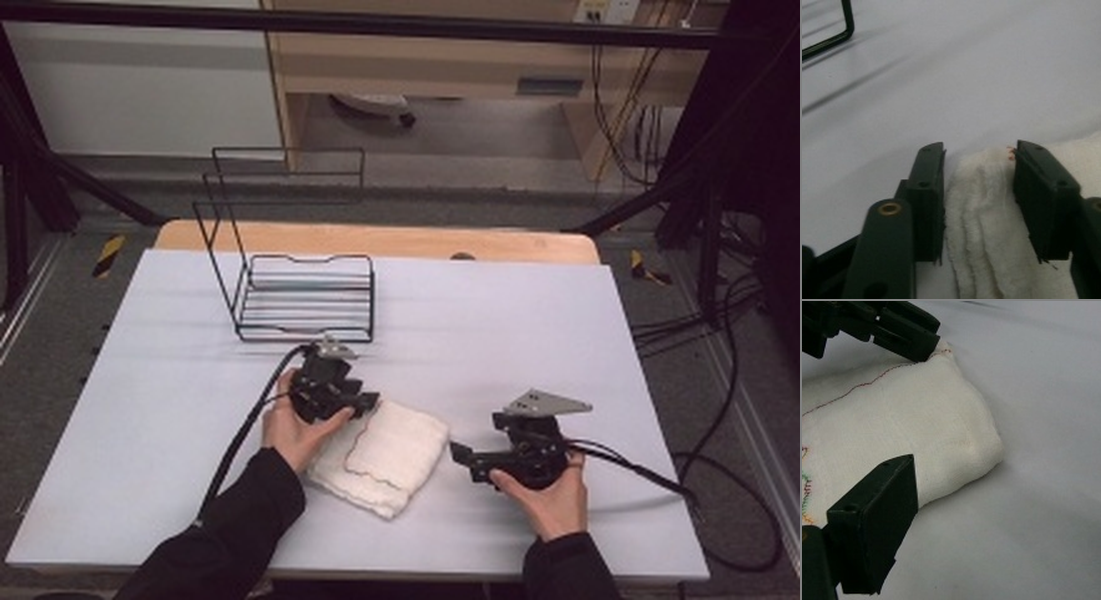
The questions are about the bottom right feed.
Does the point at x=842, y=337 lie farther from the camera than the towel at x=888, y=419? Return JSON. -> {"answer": true}
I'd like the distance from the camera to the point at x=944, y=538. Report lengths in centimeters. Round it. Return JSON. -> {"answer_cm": 13}
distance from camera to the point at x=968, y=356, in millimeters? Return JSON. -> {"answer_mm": 208}
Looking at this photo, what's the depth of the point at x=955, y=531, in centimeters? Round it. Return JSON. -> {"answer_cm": 13}
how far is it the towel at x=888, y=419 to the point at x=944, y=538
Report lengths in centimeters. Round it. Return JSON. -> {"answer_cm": 9}
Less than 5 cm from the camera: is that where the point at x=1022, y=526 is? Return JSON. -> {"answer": false}
